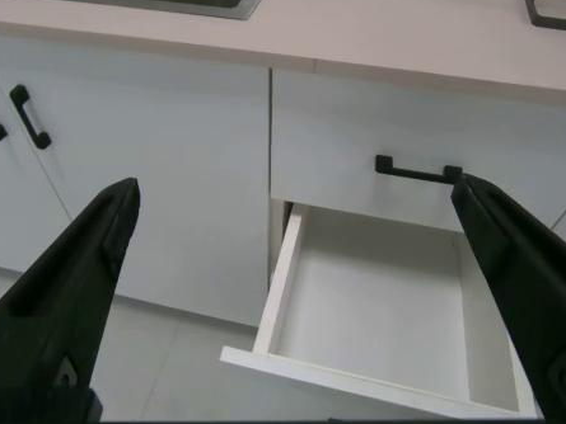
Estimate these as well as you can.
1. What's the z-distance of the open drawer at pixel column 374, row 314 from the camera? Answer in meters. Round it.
0.69
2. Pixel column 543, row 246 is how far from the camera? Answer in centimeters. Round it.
10
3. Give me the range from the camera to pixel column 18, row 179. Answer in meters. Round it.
0.70
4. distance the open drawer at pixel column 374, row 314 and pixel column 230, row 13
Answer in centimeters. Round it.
50
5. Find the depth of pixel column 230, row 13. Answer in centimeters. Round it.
48
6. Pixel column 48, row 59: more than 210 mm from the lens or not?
Yep.
